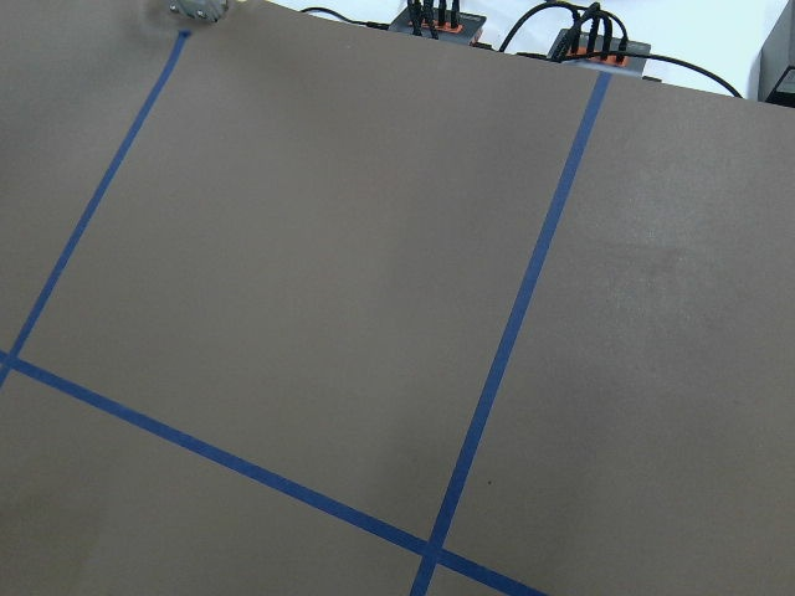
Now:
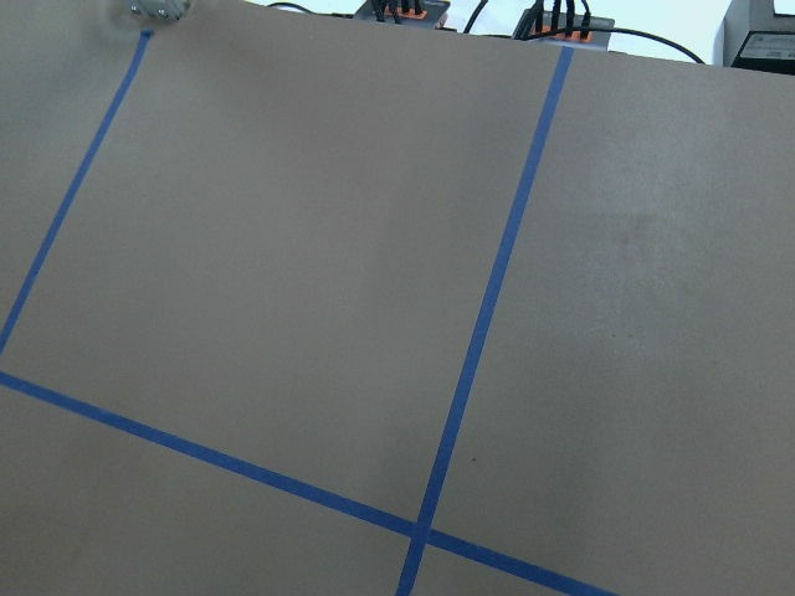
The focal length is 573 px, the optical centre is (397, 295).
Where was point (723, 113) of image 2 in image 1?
[759, 150]
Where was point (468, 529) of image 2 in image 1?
[480, 552]
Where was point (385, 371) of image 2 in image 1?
[405, 388]
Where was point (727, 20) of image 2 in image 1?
[764, 52]
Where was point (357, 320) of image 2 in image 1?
[379, 335]
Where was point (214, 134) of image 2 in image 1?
[246, 138]
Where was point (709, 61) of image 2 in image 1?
[745, 94]
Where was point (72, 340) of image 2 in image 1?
[95, 335]
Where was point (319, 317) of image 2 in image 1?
[342, 328]
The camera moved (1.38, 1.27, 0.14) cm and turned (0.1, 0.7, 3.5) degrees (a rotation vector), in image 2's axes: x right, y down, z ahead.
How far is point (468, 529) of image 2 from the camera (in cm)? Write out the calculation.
Match in image 1: (480, 552)
Lens distortion: small
With the camera's turn undone = (480, 552) rotated by (-0.1, -0.7, -3.5) degrees = (488, 547)
Parallax in x = 488 - 468 = 20 px
Pixels from centre = 488 - 397 = 91 px
Depth = (focal length · move right - pixels from centre · move ahead) / parallax = (573 · 1.38 - 91 · 0.14) / 20 = (790.74 - 12.74) / 20 = 778 / 20 = 38.9 cm
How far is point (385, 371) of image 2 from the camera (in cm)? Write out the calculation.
Match in image 1: (405, 388)
Lens distortion: small
With the camera's turn undone = (405, 388) rotated by (-0.1, -0.7, -3.5) degrees = (404, 389)
Parallax in x = 404 - 385 = 19 px
Pixels from centre = 404 - 397 = 7 px
Depth = (focal length · move right - pixels from centre · move ahead) / parallax = (573 · 1.38 - 7 · 0.14) / 19 = (790.74 - 0.98) / 19 = 789.76 / 19 = 41.6 cm
